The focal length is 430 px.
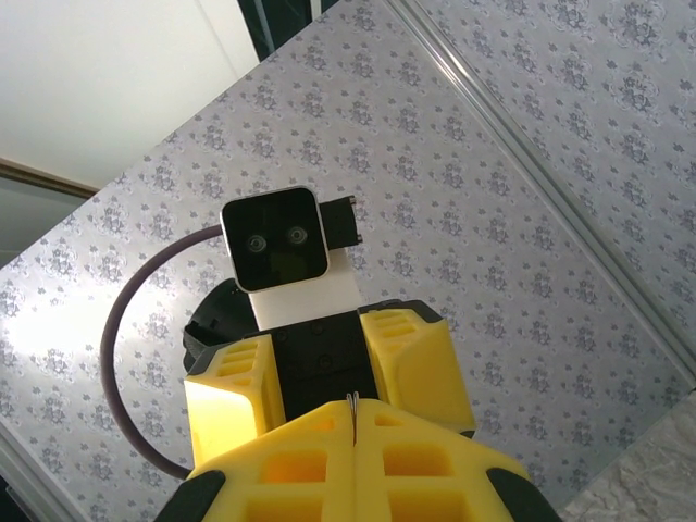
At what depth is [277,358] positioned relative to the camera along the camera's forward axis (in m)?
0.182

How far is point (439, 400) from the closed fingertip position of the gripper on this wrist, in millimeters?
34

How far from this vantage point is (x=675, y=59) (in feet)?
1.454

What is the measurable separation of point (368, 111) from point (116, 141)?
2148 millimetres

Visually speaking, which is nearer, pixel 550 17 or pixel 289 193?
pixel 289 193

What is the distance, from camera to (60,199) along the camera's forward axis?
239.2cm

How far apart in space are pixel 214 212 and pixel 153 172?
129 mm

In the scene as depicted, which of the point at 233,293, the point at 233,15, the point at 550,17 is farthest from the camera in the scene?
the point at 233,15

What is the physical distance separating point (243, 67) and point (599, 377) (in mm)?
2732

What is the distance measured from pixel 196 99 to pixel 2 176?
1113mm

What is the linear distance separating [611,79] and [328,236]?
20.44 inches

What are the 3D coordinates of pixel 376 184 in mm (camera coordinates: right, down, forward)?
(50, -140, 771)

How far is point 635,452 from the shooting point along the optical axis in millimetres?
701

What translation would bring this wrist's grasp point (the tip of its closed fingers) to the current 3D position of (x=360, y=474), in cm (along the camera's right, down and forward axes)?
(0.1, -0.4, -3.1)

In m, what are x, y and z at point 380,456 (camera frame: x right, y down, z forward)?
(0.005, 0.032, 0.069)

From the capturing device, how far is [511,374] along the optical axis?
2.538ft

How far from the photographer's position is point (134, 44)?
2.007 meters

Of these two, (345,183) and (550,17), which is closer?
(550,17)

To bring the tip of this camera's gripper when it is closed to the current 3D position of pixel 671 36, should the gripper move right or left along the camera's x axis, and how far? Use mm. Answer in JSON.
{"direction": "right", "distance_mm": 329}

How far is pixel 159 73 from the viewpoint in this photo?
2.255 m

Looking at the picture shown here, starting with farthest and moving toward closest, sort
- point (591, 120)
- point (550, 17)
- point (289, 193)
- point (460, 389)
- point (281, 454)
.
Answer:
1. point (591, 120)
2. point (550, 17)
3. point (289, 193)
4. point (460, 389)
5. point (281, 454)

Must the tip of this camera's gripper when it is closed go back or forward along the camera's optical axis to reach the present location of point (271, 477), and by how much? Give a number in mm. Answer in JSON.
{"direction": "back", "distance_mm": 23}

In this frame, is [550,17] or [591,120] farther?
[591,120]

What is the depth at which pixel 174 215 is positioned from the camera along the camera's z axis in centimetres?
75.1

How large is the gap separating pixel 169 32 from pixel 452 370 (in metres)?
2.481

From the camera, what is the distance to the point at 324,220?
19.3 cm

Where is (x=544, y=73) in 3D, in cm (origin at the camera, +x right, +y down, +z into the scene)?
(28.3, -27.3, 61.2)
